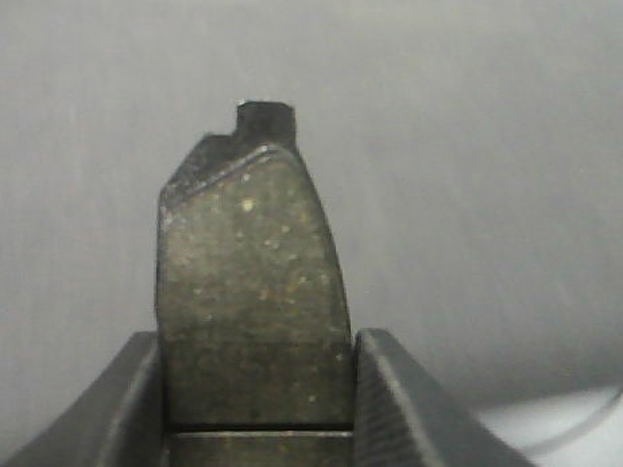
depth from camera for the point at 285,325 11.5 cm.
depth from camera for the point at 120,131 39.2 cm.
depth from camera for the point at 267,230 11.7 cm.
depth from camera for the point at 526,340 33.6 cm.
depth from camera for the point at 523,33 46.7 cm.
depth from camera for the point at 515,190 38.4 cm.
